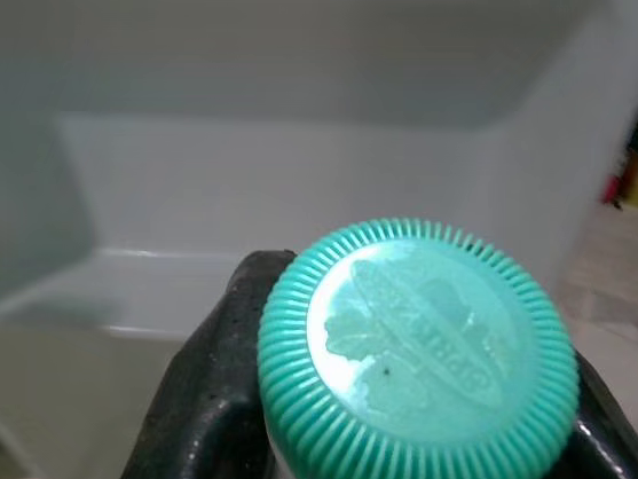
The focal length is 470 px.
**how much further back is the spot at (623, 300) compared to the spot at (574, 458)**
104.4 cm.

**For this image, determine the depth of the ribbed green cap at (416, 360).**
5.8 cm.

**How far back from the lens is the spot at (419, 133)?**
22.3 cm.

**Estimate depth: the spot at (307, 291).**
6.1 cm.

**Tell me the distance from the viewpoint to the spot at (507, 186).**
22.7 cm.

